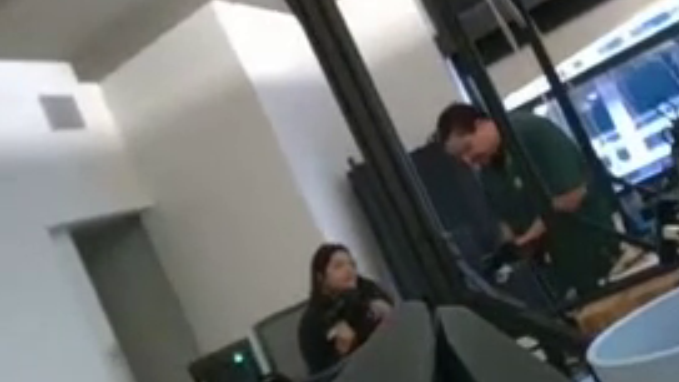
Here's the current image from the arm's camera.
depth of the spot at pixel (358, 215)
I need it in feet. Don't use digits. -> Fifteen feet.
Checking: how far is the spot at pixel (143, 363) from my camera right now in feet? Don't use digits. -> Fourteen feet.
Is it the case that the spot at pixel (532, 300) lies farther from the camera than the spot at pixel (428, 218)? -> Yep.
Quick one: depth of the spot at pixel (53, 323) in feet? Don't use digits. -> Thirteen feet.
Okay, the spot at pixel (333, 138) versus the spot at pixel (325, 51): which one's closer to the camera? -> The spot at pixel (325, 51).
